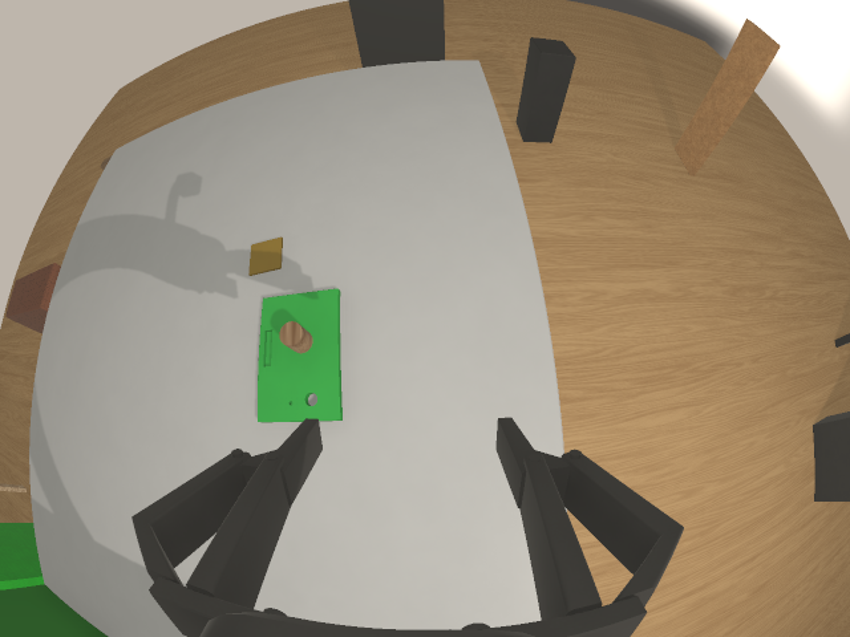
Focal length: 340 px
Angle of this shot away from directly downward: 20°
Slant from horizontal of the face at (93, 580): 0°
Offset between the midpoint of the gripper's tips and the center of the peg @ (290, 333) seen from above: 0.16 meters
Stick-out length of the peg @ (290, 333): 0.03 meters
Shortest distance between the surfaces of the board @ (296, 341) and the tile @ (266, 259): 0.04 meters
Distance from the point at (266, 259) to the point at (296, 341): 0.14 meters
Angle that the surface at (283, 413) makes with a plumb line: 90°
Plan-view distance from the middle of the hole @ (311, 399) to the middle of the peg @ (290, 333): 0.06 meters
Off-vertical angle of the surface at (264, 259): 90°
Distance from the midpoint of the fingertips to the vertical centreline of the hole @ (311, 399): 0.12 meters
